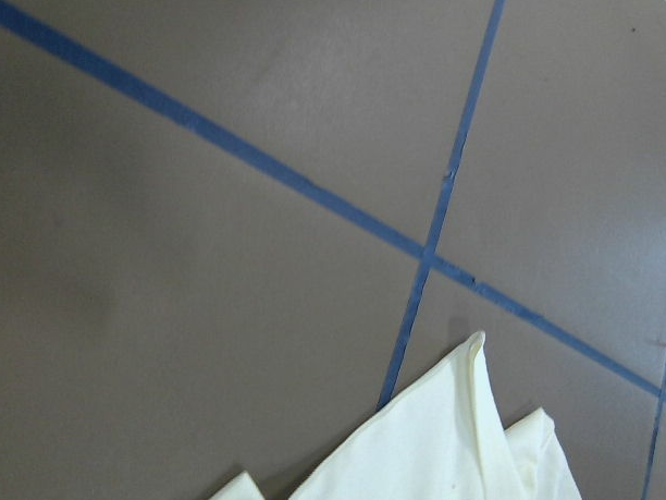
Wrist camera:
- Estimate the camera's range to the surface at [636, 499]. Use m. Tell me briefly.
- The surface at [636, 499] is at a depth of 0.500 m.
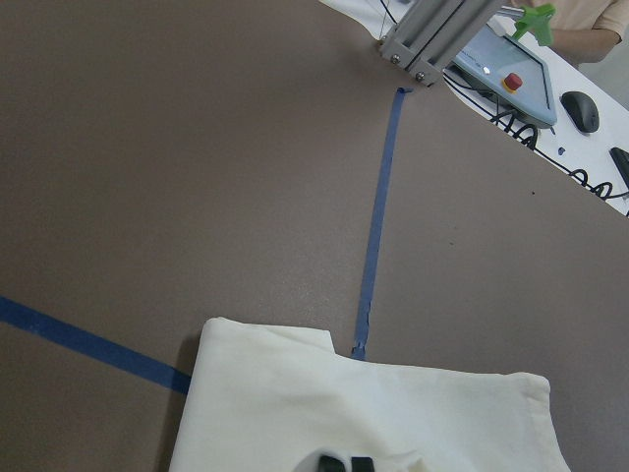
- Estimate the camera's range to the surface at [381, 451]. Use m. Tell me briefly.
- The surface at [381, 451] is at a depth of 0.254 m.
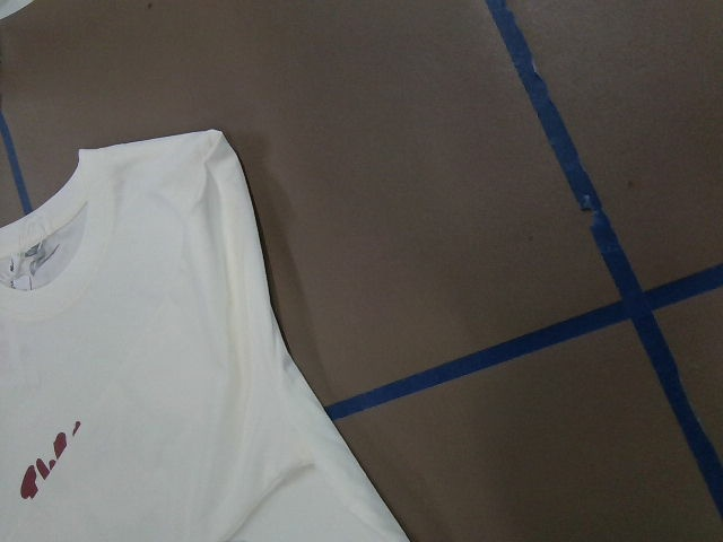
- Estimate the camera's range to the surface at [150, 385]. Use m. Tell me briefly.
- The surface at [150, 385] is at a depth of 0.390 m.
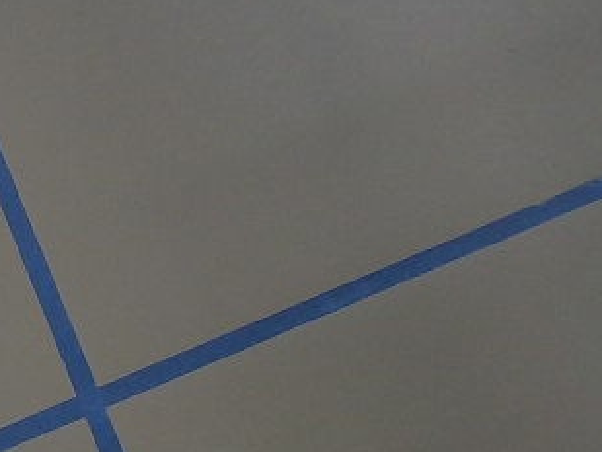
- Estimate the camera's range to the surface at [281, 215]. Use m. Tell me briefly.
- The surface at [281, 215] is at a depth of 0.439 m.
